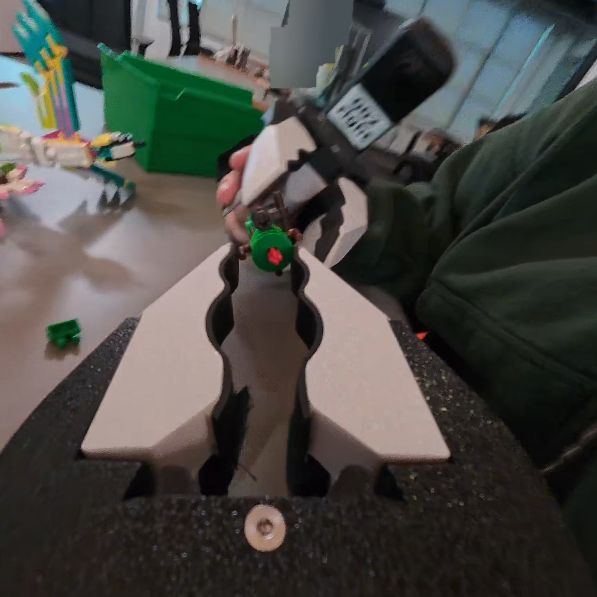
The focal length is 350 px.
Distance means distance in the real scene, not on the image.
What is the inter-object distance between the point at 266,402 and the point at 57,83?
275 millimetres

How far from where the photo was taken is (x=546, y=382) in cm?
22.7

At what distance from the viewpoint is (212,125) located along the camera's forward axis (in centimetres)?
42.7

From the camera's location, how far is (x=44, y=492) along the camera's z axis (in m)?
0.054

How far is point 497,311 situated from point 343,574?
0.252m

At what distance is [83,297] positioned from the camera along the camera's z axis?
218 mm

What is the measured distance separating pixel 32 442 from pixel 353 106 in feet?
0.892

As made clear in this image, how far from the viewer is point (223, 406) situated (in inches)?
2.84

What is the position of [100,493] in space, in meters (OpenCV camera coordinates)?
(-0.033, 0.032, 0.055)

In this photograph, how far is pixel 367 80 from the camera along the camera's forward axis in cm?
24.0

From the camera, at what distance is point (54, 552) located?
0.147 feet

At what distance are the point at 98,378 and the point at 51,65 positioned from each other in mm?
280

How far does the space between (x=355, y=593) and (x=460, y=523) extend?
0.85 inches

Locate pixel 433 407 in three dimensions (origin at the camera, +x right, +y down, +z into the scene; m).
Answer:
(0.026, 0.022, 0.076)

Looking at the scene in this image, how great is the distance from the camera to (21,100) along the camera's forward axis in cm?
45.7

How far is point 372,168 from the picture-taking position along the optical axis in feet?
15.989

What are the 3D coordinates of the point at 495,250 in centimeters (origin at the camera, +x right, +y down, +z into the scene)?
(15.0, -3.9, 29.3)
